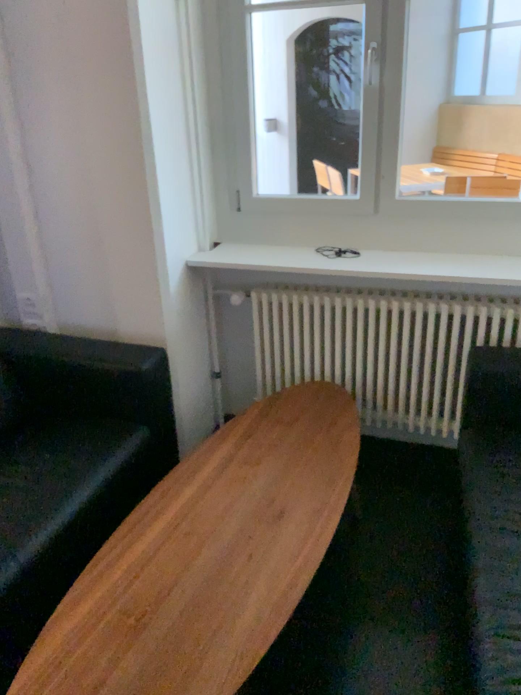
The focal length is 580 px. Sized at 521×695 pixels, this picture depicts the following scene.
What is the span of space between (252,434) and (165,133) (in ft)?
3.76

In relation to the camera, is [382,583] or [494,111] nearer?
[382,583]

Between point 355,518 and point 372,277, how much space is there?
93 cm

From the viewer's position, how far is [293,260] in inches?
91.1

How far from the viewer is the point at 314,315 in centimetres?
247

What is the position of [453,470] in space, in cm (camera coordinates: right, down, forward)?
(83, 55, 248)

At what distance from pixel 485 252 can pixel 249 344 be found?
1.08 m

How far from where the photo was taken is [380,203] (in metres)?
2.40

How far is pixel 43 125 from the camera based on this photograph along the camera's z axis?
218 cm

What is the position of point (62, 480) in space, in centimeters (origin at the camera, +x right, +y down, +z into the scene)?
(-62, 44, 183)

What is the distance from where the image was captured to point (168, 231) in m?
2.24

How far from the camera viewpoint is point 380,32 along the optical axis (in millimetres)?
2139

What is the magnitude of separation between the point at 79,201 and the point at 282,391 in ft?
3.68

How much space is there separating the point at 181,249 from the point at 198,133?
1.57ft

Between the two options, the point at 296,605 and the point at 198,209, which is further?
the point at 198,209

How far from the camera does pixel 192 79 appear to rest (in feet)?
7.43

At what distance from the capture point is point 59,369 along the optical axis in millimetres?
2168

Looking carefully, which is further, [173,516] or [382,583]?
[382,583]

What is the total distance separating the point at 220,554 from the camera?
155cm

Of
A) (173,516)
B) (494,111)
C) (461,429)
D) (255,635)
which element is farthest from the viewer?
(494,111)

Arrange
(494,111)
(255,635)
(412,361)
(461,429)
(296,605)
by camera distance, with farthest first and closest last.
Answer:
1. (494,111)
2. (412,361)
3. (461,429)
4. (296,605)
5. (255,635)

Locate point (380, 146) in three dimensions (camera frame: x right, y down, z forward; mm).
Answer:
(473, -758, 2285)

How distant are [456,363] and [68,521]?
159 centimetres
